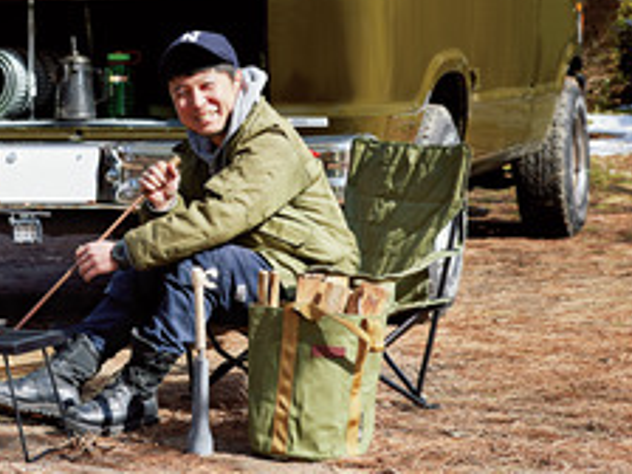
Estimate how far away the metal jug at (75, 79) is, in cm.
677.3
